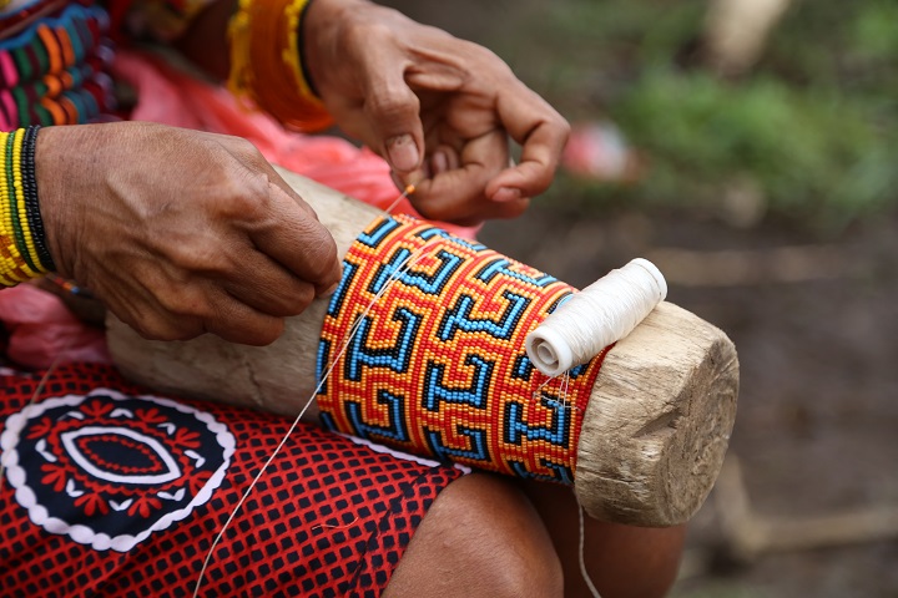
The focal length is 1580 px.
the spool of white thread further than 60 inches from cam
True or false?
false
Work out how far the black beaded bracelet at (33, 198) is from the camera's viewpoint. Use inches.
about 31.9 inches
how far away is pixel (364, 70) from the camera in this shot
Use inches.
about 38.2 inches
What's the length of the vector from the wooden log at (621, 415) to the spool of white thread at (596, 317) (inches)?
about 2.0 inches
